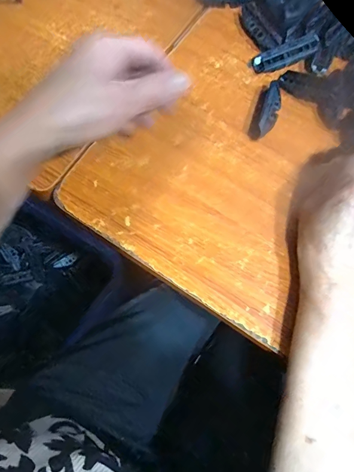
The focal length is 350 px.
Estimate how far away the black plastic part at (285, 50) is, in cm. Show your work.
Opposite edges: (251, 67), (319, 39)
Actual span ≈ 8.3 cm
Span in the image = √((319 - 251)² + (67 - 39)²) = 74 px
Distance from the camera = focal length · actual span / span in the image = 350 · 8.3 / 74 = 39.3 cm
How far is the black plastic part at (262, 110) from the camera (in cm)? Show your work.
Opposite edges: (275, 80), (257, 140)
Actual span ≈ 6.8 cm
Span in the image = √((275 - 257)² + (140 - 80)²) = 63 px
Distance from the camera = focal length · actual span / span in the image = 350 · 6.8 / 63 = 37.8 cm
